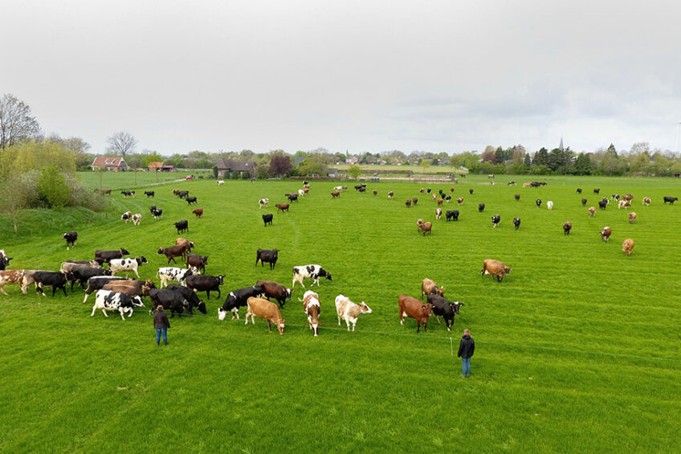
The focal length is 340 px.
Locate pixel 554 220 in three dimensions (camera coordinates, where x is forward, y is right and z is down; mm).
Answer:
(35750, 22421, -673)

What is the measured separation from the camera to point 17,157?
39.6m

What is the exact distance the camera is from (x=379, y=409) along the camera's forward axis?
371 inches

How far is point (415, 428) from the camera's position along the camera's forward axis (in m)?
8.77

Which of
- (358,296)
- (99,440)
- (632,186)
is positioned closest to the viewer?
(99,440)

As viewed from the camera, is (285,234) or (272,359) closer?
(272,359)

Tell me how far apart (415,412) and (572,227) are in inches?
1225

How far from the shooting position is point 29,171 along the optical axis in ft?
116

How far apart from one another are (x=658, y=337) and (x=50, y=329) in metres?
23.6

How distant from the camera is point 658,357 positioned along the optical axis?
11750mm

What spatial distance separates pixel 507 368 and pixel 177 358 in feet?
36.1

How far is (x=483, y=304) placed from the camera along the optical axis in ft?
52.5

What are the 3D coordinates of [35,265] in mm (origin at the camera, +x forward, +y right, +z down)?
(21031, -18783, 2376)

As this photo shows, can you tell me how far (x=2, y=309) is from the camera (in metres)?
15.0

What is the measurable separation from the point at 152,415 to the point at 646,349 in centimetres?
1635

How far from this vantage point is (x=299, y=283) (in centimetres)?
1877

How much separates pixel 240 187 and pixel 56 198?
134 feet

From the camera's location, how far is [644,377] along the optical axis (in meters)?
10.7

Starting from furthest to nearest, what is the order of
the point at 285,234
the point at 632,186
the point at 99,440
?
the point at 632,186, the point at 285,234, the point at 99,440

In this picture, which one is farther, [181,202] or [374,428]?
[181,202]

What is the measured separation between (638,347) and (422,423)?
369 inches

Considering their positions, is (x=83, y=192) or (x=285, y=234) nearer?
(x=285, y=234)

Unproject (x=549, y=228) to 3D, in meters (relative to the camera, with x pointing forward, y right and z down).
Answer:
(32.09, 19.68, 0.15)
